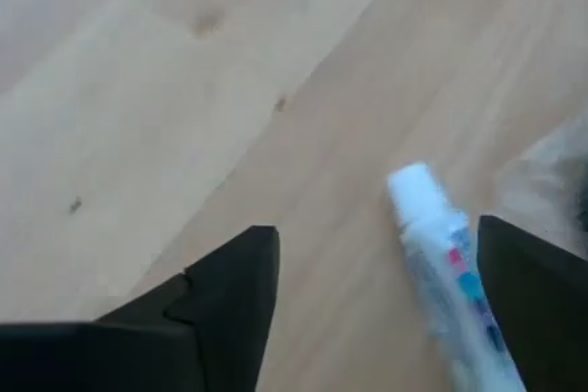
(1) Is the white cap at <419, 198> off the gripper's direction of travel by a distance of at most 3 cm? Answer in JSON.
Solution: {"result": true}
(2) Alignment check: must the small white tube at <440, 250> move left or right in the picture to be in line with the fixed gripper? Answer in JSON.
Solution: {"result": "left"}
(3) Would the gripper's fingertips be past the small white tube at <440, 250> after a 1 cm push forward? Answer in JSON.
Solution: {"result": false}
